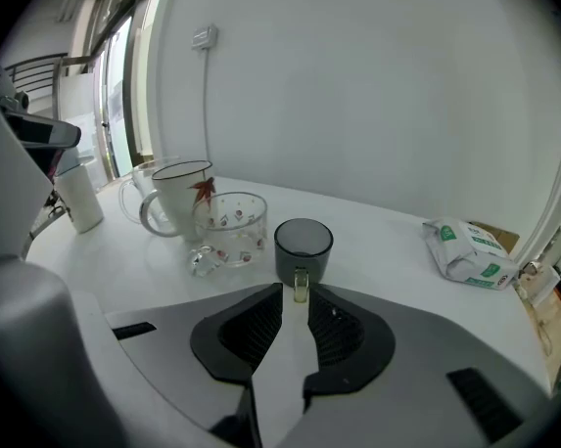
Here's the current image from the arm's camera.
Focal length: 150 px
How far does the camera sit from the spot at (300, 224) in centimeters? Tell me briefly. It's 14.8 cm away.
What is the distance between the camera and the white mug seen at (180, 195) in centimeters? Tell me briefly. It's 14.4 cm away.
i need the depth for the spot at (327, 315)
(in centimeters) Tell me briefly. Roughly 8.0 cm from the viewpoint.
Compare the depth of the spot at (229, 141) and the dark cup seen at (302, 242); which is closer to the camera? Tell me briefly. Looks like the dark cup seen at (302, 242).
Say the depth of the spot at (347, 260). (in centimeters) Tell me briefly. About 17.3 cm.
what depth is the spot at (339, 220) at
(in centimeters) Tell me briefly. I'd estimate 24.7 cm.
Going by depth from the camera, is the spot at (316, 176) the nearer one relative to the spot at (302, 343)? Write 1 for yes and 0 for no. 0
